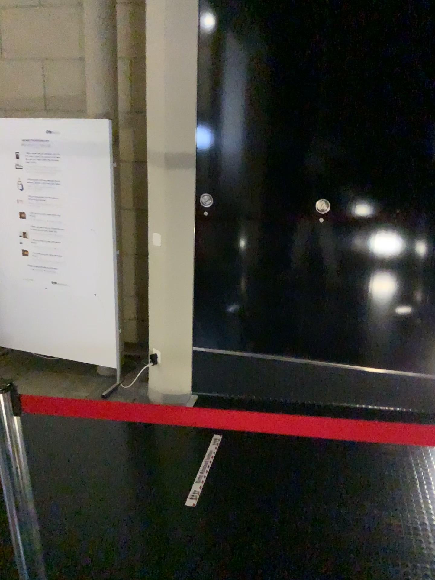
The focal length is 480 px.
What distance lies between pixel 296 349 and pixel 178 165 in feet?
4.40

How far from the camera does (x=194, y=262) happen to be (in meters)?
3.04

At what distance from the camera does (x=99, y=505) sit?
2227 millimetres

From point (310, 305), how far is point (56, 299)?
199 centimetres

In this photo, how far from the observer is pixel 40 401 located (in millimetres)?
1194

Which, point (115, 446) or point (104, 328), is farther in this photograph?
point (104, 328)

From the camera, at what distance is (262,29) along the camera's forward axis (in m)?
2.59

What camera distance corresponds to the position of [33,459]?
2.54 m

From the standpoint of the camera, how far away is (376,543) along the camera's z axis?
197 cm

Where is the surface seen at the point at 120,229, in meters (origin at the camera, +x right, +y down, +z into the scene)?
(-0.73, -0.41, 3.62)

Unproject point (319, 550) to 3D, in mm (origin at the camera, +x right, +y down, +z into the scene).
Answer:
(419, 1087, 1954)

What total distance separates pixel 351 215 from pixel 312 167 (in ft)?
1.14

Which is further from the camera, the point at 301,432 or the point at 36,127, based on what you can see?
the point at 36,127

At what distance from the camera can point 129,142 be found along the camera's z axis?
11.2 ft

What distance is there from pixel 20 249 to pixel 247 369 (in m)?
2.02

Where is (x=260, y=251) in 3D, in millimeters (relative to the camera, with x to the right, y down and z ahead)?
(267, -195, 2912)

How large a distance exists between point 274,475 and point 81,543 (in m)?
0.95

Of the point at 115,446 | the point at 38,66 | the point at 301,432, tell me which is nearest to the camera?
the point at 301,432

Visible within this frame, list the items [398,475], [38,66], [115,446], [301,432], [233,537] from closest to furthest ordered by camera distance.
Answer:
1. [301,432]
2. [233,537]
3. [398,475]
4. [115,446]
5. [38,66]

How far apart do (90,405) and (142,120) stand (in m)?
2.43

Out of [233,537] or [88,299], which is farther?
[88,299]

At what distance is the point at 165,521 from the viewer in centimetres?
213

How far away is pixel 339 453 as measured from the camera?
8.44 ft
